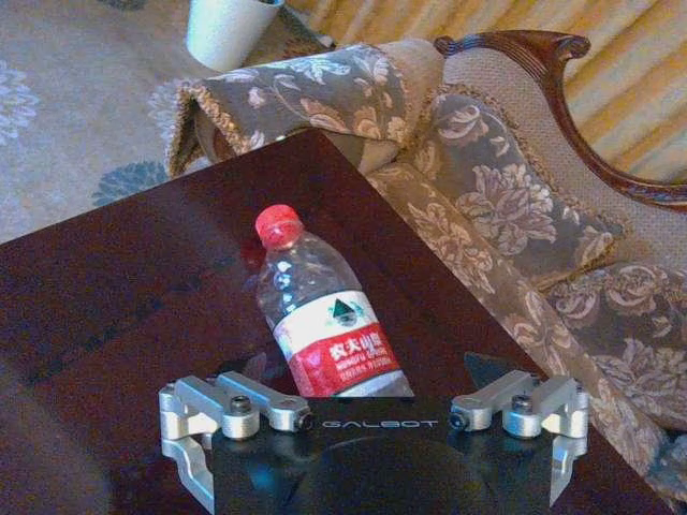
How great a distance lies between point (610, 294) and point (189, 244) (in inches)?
49.63

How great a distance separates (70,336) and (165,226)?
94mm

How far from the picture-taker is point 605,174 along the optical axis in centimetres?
133.9

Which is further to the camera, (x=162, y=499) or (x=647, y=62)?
(x=647, y=62)

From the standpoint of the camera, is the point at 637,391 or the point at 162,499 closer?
the point at 162,499

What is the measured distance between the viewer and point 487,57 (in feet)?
4.338

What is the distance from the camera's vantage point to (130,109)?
1432 millimetres

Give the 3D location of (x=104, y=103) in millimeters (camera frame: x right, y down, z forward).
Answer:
(-802, -532, 1394)

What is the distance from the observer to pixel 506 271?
1242mm

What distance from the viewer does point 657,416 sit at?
123.3cm

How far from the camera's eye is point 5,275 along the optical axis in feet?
0.764

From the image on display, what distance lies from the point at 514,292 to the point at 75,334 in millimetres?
1165

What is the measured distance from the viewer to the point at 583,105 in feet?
5.661

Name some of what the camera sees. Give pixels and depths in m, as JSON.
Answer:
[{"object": "bottle", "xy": [323, 323], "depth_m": 0.250}, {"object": "white plant pot", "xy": [227, 26], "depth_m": 1.565}]

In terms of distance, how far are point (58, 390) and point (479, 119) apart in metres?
1.207

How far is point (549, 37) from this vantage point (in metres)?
1.257

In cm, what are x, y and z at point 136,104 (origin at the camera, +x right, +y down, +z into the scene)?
(-72.4, -55.0, 145.5)

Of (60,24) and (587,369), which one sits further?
(60,24)
